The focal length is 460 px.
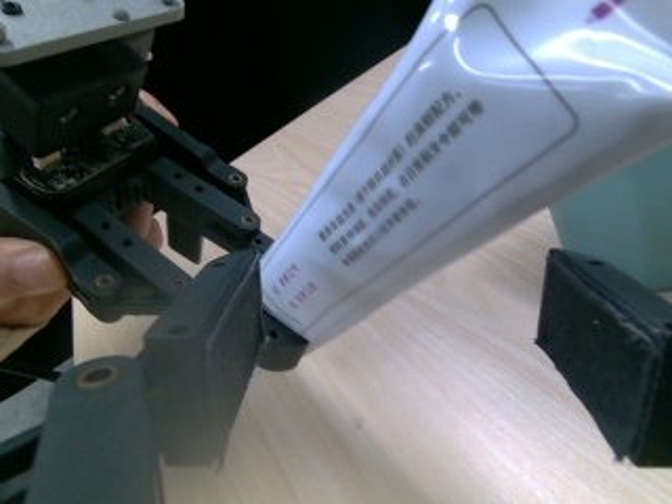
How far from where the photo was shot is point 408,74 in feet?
0.28

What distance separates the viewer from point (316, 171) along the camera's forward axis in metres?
0.45

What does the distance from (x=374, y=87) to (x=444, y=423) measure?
0.44 m

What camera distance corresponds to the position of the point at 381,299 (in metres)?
0.13

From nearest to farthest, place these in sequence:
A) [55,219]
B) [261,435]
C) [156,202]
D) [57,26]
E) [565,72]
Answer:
[565,72]
[57,26]
[55,219]
[156,202]
[261,435]

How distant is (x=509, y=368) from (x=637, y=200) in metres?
0.09

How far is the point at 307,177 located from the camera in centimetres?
44.8

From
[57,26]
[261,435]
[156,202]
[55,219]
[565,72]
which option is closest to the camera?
[565,72]

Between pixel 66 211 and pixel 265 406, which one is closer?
pixel 66 211

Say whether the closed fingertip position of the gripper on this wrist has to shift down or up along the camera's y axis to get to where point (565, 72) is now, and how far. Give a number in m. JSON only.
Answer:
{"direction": "up", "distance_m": 0.034}

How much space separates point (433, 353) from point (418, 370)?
0.01 metres

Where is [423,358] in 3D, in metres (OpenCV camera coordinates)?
(0.045, 0.055, 0.234)

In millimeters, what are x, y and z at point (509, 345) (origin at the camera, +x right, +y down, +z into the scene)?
(84, 45, 217)

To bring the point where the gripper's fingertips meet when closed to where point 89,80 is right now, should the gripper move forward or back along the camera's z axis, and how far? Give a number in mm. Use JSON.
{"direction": "forward", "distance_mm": 35}

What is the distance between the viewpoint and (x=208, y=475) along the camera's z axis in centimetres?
23.9

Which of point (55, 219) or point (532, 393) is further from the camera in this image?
point (532, 393)

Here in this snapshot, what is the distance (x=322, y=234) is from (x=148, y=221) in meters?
0.11

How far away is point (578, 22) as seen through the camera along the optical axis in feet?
0.22

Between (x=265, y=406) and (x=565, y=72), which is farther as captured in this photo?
(x=265, y=406)

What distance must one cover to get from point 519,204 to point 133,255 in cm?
12.2

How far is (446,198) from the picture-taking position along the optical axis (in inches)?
3.61

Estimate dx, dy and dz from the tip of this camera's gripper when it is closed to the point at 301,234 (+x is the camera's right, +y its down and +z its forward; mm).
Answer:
(-24, -11, 16)

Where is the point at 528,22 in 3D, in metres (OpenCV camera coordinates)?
(0.031, -0.037, 0.071)

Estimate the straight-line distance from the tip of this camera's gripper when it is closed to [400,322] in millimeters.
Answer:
152

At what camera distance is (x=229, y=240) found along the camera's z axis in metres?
0.18

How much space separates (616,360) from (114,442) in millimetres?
75

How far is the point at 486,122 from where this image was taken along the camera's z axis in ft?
0.26
